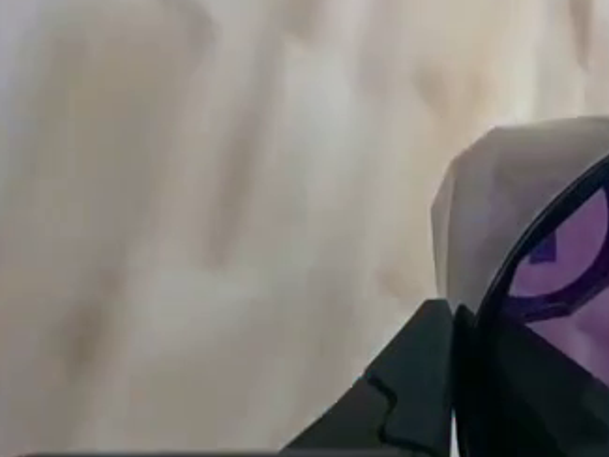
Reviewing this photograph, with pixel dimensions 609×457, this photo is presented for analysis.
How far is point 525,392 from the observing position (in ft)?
0.222

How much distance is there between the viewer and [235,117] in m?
0.371

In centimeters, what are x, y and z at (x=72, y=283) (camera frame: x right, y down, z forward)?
(-11.8, 2.9, 33.7)

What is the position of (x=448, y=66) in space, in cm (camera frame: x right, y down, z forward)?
(9.9, -11.2, 40.7)

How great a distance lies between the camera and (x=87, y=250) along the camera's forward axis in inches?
13.43

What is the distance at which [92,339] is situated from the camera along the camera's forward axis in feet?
1.092

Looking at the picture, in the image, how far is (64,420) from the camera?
0.323 metres

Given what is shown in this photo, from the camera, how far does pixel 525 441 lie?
0.066 metres

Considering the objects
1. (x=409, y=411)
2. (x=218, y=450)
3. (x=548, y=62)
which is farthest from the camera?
(x=548, y=62)

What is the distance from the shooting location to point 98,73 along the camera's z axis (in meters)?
0.361

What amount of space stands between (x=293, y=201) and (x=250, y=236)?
3.3 cm

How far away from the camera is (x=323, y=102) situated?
15.09 inches

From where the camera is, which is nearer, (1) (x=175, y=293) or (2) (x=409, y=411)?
(2) (x=409, y=411)

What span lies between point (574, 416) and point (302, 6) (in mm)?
371

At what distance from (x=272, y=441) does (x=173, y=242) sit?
0.122 m

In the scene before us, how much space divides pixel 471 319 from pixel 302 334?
0.871ft

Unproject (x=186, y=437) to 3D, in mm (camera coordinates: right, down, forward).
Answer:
(-60, 109, 331)

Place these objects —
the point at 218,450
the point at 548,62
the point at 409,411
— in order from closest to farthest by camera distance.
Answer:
the point at 409,411, the point at 218,450, the point at 548,62

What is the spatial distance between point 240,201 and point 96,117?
90 mm

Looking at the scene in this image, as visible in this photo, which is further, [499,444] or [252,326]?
[252,326]

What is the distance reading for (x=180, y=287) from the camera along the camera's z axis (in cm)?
34.6

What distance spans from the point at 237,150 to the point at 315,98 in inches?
2.39
